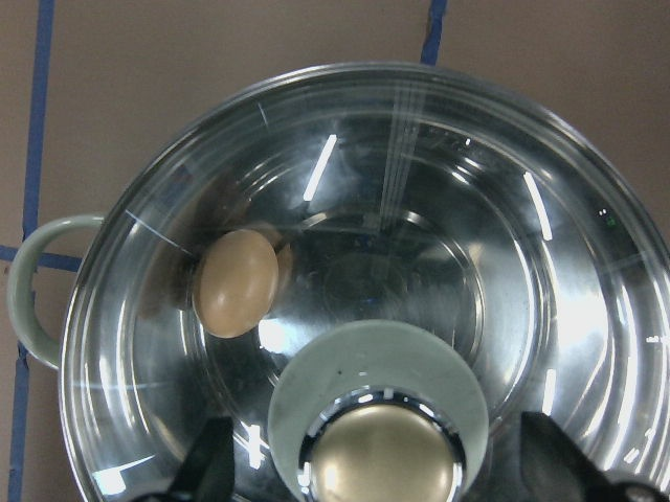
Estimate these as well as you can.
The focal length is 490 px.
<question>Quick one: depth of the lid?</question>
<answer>10.6 inches or so.</answer>
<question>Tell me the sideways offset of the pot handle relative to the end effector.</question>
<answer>Estimate: 5.6 inches left.</answer>
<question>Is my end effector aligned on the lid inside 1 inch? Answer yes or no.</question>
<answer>no</answer>
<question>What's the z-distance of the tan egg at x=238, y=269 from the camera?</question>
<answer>It's about 9.7 inches away.</answer>
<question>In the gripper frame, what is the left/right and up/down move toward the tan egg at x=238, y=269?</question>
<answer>Move 2.4 inches left and 1.5 inches up.</answer>
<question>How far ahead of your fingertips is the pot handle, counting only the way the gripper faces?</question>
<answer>2.0 inches along the approach axis.</answer>
